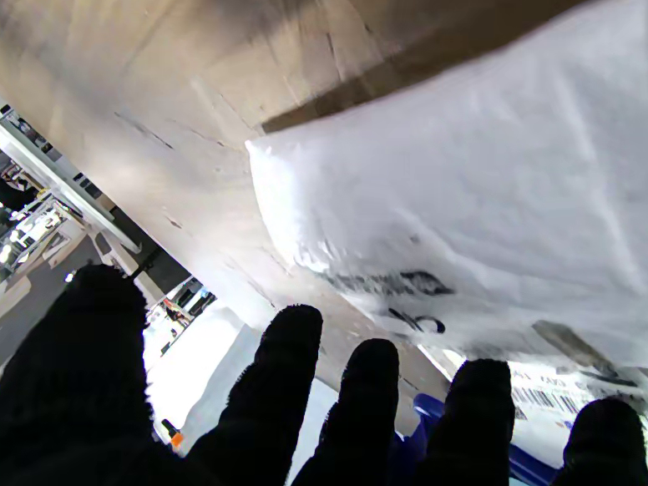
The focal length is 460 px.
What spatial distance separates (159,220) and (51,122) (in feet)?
0.513

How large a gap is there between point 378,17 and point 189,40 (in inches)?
3.38

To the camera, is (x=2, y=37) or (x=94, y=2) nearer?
(x=94, y=2)

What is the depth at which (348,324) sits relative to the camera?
1.082ft

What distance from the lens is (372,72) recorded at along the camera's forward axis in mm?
106

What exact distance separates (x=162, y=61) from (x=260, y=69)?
0.066 m

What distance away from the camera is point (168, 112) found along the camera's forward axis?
22.7 cm

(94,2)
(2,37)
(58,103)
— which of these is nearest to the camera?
(94,2)

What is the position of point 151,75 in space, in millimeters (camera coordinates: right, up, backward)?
(-75, 73, -203)

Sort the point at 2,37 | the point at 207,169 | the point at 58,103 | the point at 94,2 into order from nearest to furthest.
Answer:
the point at 94,2 → the point at 207,169 → the point at 2,37 → the point at 58,103

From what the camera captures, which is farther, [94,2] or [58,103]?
[58,103]

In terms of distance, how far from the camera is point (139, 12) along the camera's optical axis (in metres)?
0.162

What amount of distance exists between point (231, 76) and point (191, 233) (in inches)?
13.47

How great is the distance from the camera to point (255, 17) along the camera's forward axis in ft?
0.394

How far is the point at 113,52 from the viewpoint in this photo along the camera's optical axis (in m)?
0.211

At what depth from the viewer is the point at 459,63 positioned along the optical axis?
88mm

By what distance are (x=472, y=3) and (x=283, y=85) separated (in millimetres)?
71

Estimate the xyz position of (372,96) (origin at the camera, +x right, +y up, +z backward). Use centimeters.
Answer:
(1.2, 3.6, -11.3)

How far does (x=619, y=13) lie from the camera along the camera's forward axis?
60 mm

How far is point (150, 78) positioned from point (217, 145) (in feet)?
0.130

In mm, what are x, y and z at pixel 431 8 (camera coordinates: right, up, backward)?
(20, 42, -82)

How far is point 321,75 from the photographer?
12.0 centimetres

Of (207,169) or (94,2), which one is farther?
(207,169)
